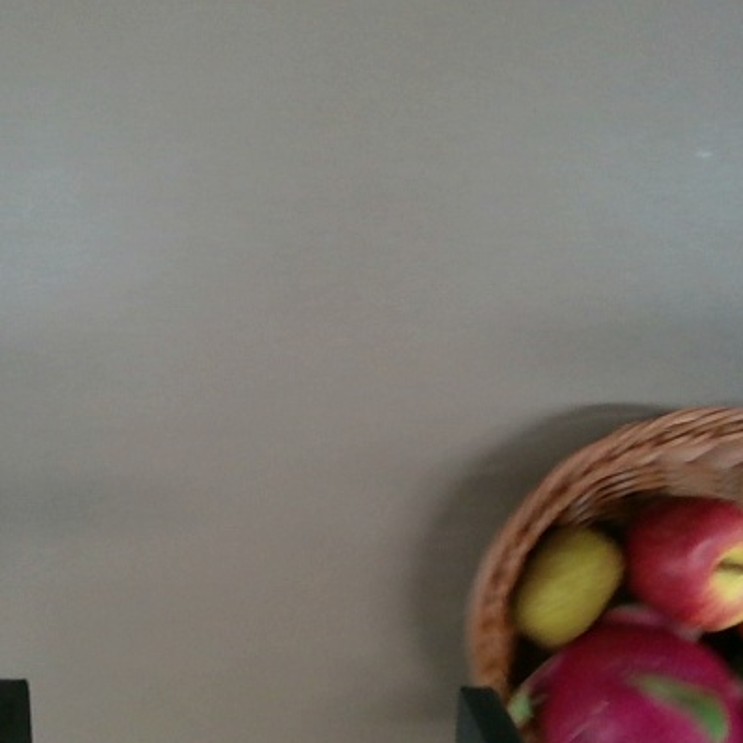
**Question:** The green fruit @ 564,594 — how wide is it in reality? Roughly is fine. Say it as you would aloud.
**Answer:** Two inches.

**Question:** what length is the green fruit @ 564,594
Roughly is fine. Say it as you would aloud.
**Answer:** Three inches.

